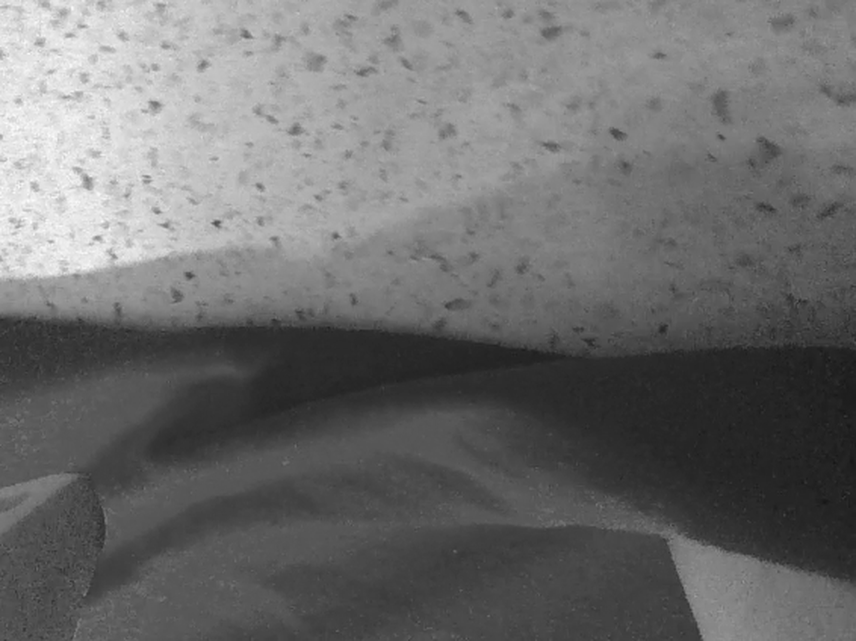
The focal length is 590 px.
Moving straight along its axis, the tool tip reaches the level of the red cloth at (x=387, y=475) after 1.2 cm.
